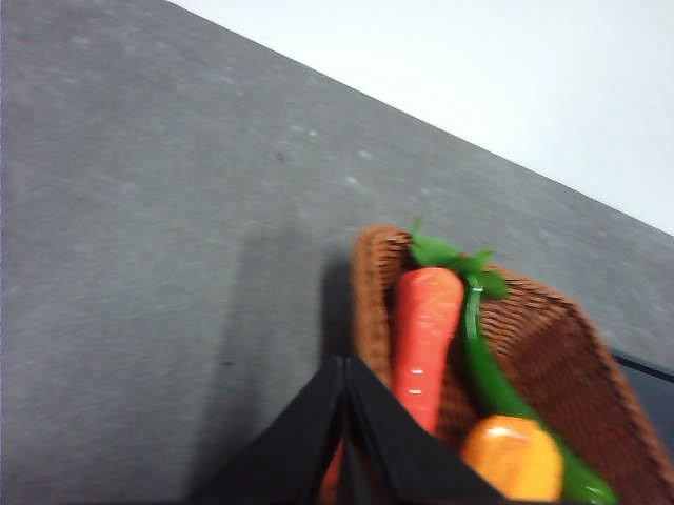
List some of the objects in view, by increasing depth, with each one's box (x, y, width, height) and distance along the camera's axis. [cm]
1. orange carrot: [392, 267, 71, 168], 28.6 cm
2. brown wicker basket: [353, 225, 321, 279], 37.0 cm

